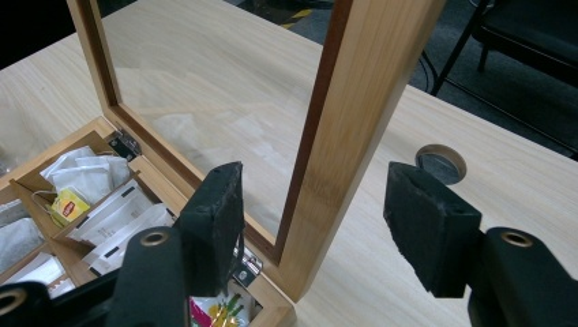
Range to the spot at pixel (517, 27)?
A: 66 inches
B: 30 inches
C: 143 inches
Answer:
B
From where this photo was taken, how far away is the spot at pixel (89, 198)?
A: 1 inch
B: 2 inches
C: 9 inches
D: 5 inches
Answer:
C
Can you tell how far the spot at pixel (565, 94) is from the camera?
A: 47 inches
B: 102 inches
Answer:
A
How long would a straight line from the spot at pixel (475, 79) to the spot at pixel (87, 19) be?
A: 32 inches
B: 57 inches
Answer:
B
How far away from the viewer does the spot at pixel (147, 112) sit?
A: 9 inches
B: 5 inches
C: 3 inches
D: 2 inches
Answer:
A
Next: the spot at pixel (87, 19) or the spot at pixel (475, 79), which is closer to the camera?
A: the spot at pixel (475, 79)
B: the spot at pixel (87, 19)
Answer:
B
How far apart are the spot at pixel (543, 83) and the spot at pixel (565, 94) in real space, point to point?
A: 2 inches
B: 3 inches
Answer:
B
